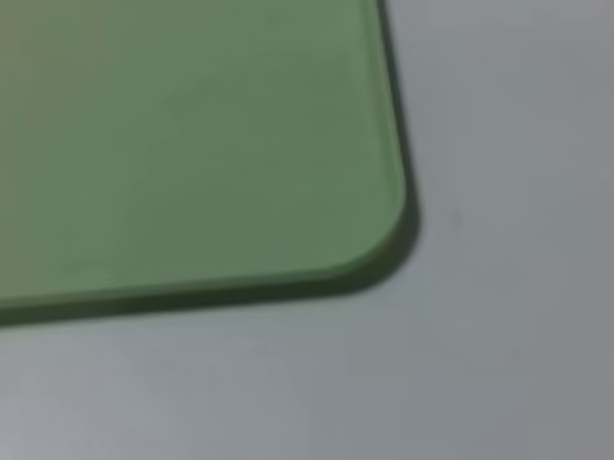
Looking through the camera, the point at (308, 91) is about 44.6 centimeters away.
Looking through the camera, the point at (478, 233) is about 41.1 centimeters away.
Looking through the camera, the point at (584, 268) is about 40.2 centimeters away.
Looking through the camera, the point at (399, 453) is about 36.8 centimeters away.
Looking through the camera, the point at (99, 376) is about 38.7 centimeters away.
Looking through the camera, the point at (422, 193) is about 42.1 centimeters away.
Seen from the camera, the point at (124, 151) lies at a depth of 43.4 centimeters.
